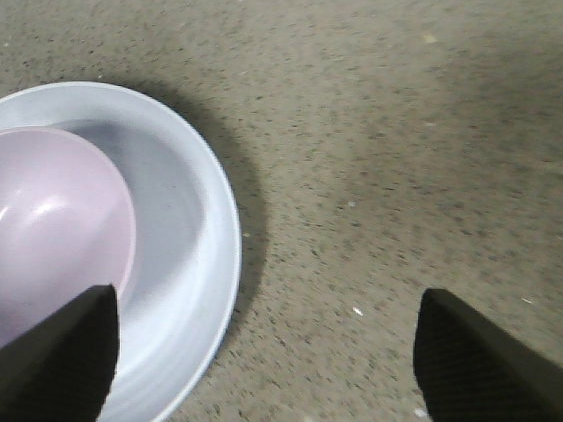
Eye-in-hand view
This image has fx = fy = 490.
I need to know which of the spot at (258,82) and the spot at (409,293) is farther from the camera.
Answer:
The spot at (258,82)
Does the spot at (282,27) lie beyond 800 millimetres of the camera?
Answer:
No
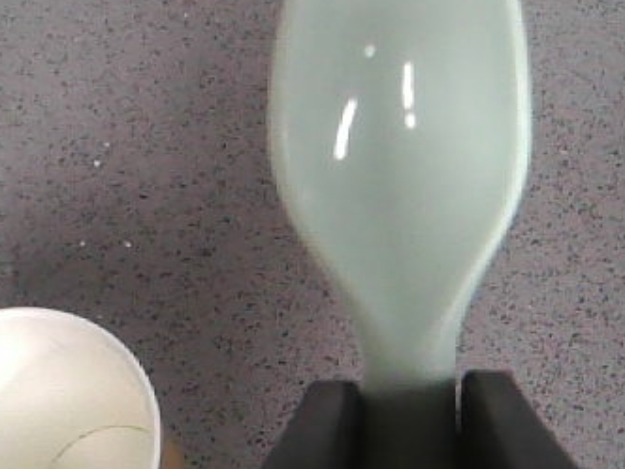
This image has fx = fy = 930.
I need to know which of the spot at (418,404) and the spot at (2,464) is farther from the camera.
Answer:
The spot at (2,464)
Does the spot at (373,17) lie beyond 70 millimetres of the camera?
Answer:
Yes
